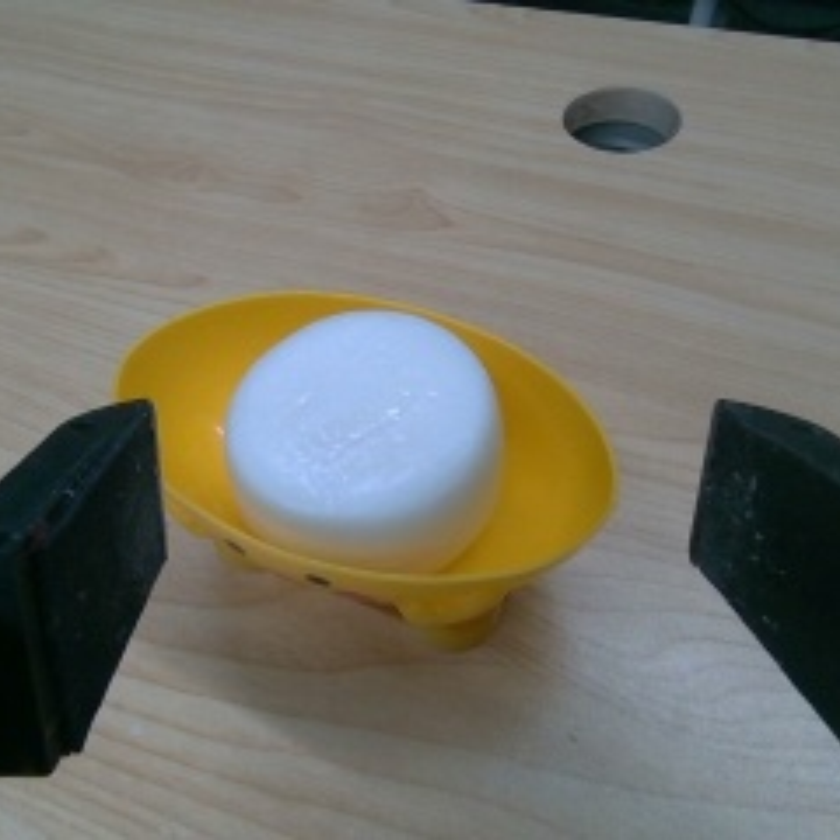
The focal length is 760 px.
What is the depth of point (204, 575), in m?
0.224
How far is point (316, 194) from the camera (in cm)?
32.8
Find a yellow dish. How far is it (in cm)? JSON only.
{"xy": [183, 369], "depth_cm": 21.0}
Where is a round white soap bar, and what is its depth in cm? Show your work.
Pixel: (365, 414)
Endpoints: (229, 441), (498, 441)
Apparent span = 498 - 229 = 269 px
True span ~ 6.1 cm
Distance = focal length * true span / apparent span = 760 * 6.1 / 269 = 17.2 cm
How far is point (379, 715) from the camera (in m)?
0.194
